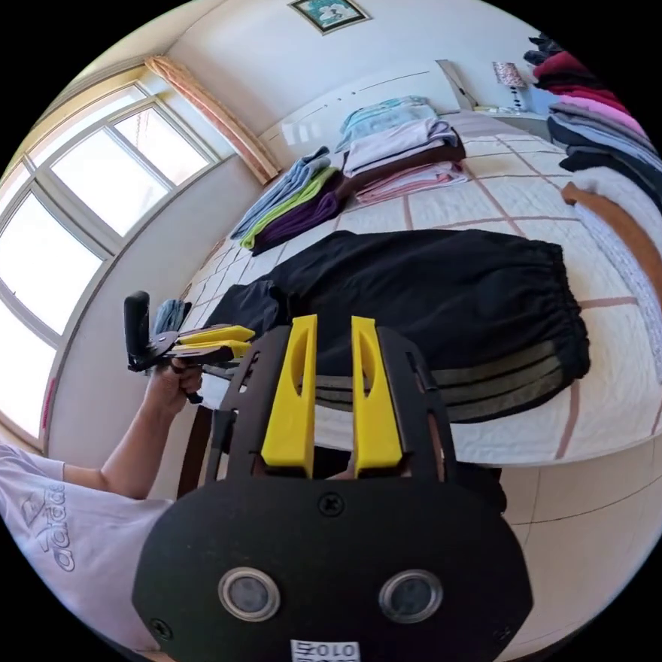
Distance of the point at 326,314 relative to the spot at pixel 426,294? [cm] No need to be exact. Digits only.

16

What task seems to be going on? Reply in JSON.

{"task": "folding clothes on a bed"}

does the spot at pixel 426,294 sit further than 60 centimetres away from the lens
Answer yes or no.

No

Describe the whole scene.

A bright bedroom has a bed with a pale checked cover, holding several stacks of folded clothes and a black garment laid out in front. A person in a light Adidas shirt holds a gripper with yellow fingers at the left, near a large window. A similar gripper is in the foreground, and a lamp and a framed picture are in the background.

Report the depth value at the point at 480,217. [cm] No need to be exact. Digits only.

32

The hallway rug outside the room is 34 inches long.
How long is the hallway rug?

34 inches

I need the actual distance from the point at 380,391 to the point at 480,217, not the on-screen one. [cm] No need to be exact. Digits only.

45

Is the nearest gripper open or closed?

The nearest gripper is open, with a gap between its yellow fingers.

